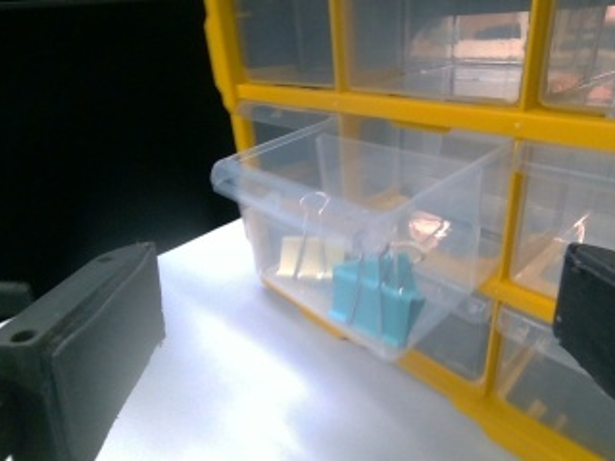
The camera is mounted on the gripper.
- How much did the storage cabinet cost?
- The photo can't tell that.
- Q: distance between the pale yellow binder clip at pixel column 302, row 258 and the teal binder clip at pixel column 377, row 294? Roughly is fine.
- 55 millimeters
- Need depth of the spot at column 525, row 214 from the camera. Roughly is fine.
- 210 millimeters
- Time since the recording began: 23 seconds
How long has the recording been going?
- The recording has been going for 23 seconds.
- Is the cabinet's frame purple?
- No, it isn't purple.
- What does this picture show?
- A clear plastic drawer holding binder clips is pulled out of a yellow-framed storage cabinet on a white surface, with dark gripper fingers at the sides.
